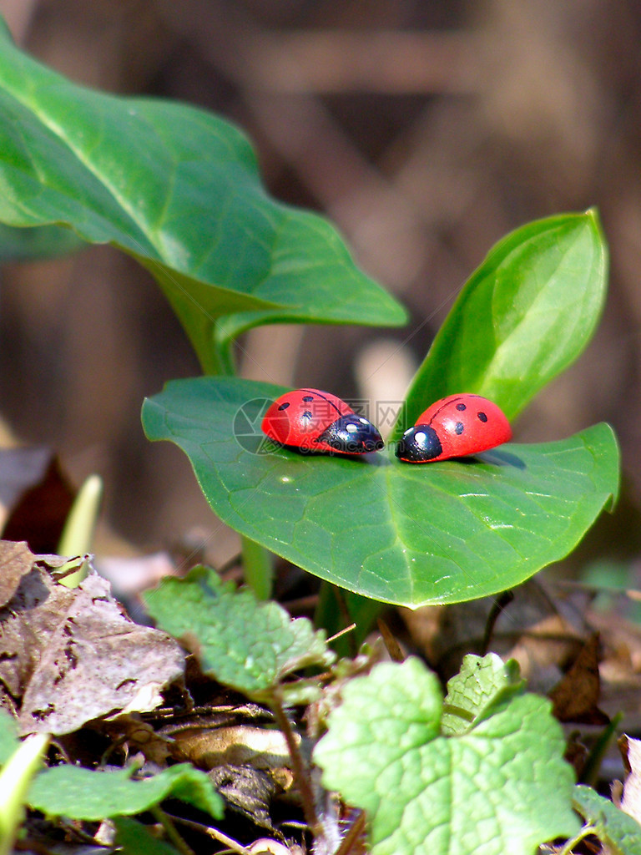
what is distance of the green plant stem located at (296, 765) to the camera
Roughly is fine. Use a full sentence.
The camera is separated from the green plant stem located at (296, 765) by 16 cm.
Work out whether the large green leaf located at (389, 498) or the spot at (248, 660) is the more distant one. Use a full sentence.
Of the large green leaf located at (389, 498) and the spot at (248, 660), the one with the larger depth is the large green leaf located at (389, 498).
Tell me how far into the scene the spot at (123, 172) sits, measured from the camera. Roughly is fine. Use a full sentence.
In camera coordinates, the spot at (123, 172) has a depth of 25 cm.
